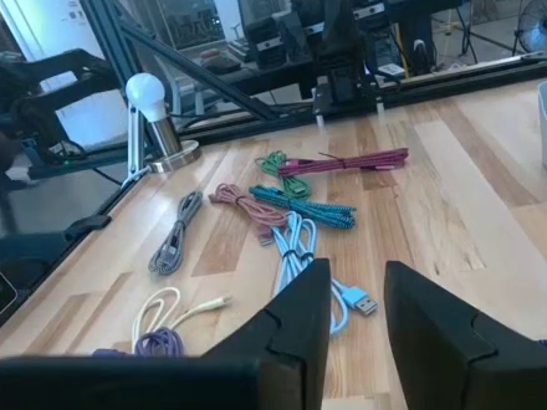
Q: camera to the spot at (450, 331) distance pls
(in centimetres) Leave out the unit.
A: 6.4
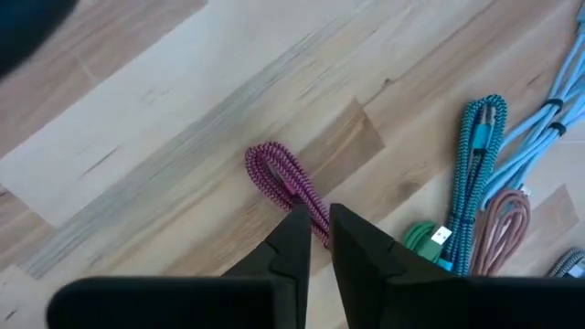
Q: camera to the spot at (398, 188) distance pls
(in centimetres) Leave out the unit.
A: 20.6
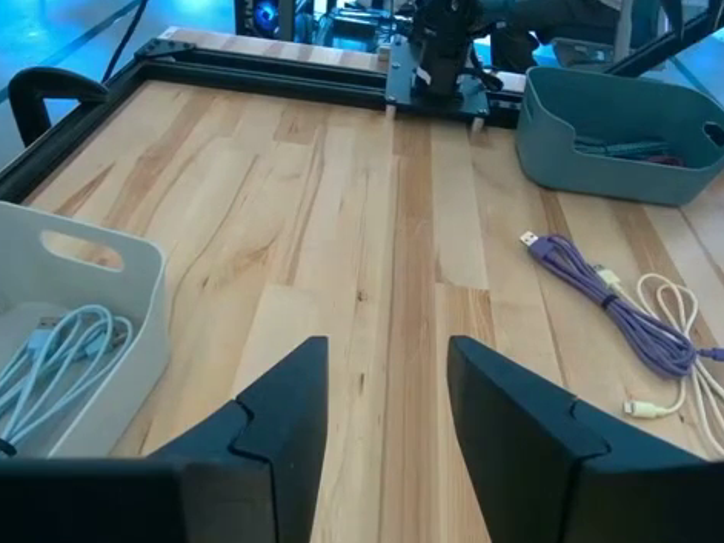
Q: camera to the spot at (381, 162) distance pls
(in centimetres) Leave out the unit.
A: 53.7
